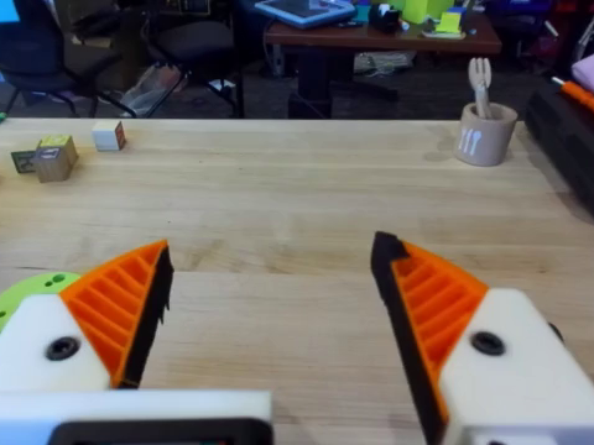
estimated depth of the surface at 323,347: 34.1 cm
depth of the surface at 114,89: 231.8 cm
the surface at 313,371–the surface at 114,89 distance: 236.1 cm
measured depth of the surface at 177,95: 250.8 cm
